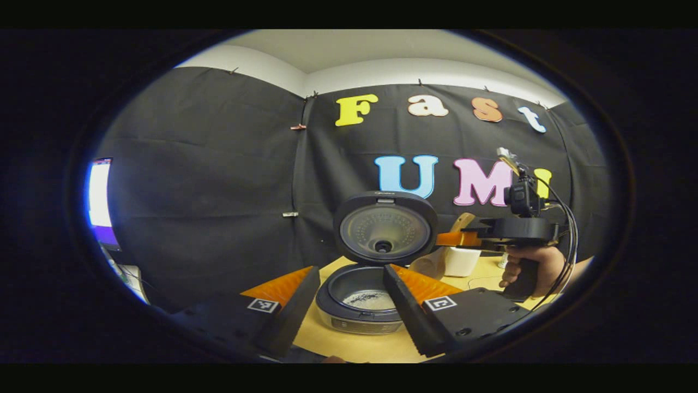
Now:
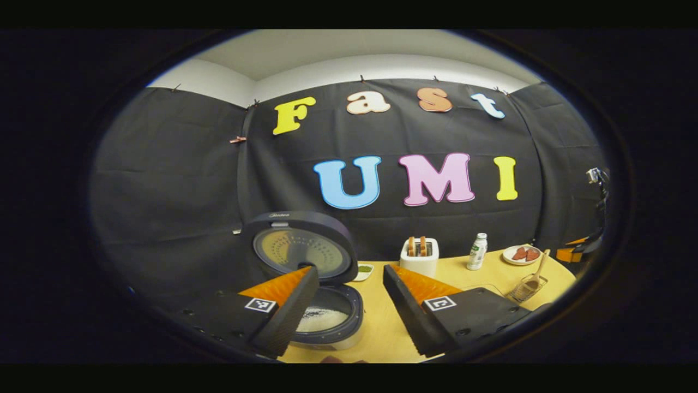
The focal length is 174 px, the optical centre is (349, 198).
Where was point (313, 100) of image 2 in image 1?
[375, 98]
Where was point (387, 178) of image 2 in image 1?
[441, 178]
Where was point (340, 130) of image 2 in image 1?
[401, 129]
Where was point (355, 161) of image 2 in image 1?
[415, 159]
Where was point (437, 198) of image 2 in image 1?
[482, 201]
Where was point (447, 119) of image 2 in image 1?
[497, 129]
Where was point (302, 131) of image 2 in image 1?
[365, 125]
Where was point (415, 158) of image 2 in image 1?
[468, 162]
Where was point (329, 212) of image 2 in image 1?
hidden
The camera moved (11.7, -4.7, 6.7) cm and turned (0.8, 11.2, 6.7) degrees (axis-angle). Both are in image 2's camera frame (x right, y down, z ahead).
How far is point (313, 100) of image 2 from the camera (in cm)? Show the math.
Same point in image 1: (375, 98)
Lens distortion: too large to triangulate
Depth by eye ≈ 87.9 cm
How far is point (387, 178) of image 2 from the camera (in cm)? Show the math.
Same point in image 1: (441, 178)
Lens distortion: too large to triangulate
Depth by eye ≈ 82.0 cm
